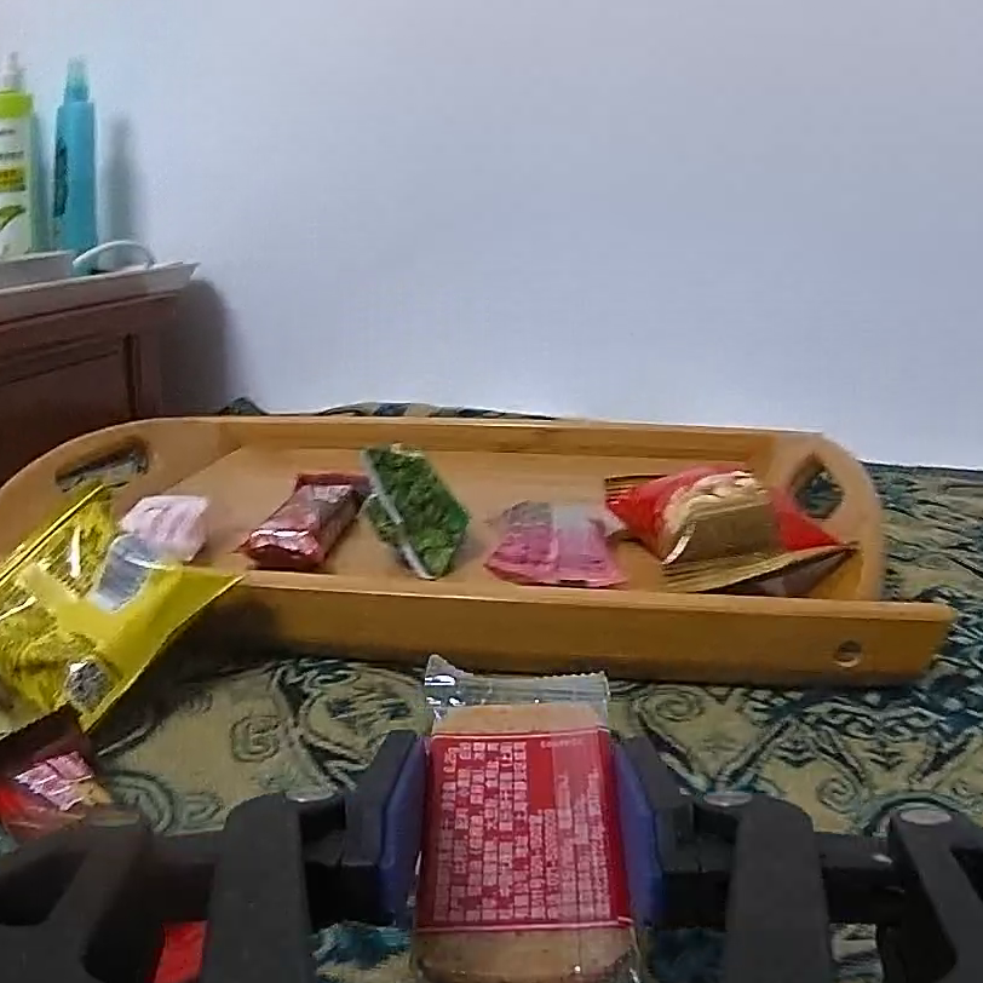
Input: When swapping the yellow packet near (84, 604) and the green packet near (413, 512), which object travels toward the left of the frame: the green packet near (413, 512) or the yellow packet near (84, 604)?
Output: the green packet
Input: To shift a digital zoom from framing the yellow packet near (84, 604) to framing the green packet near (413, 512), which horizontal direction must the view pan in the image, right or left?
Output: right
